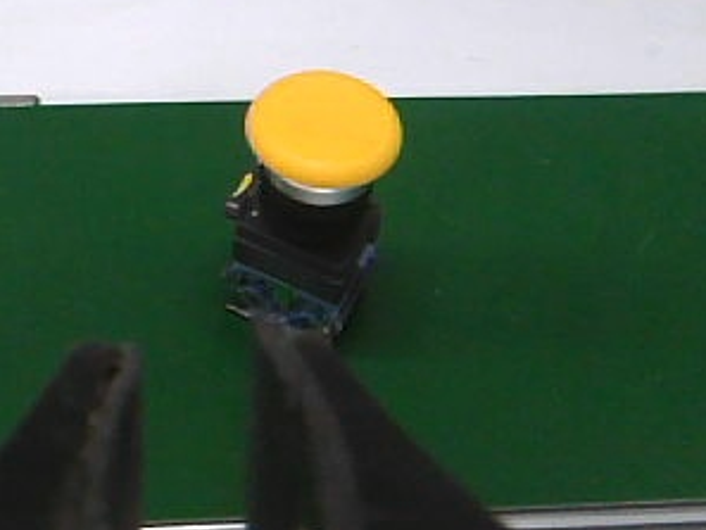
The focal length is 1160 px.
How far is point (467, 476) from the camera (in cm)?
30.3
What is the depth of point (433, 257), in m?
0.352
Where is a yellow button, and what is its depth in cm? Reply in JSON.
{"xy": [322, 127], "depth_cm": 28.9}
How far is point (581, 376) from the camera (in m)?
0.325
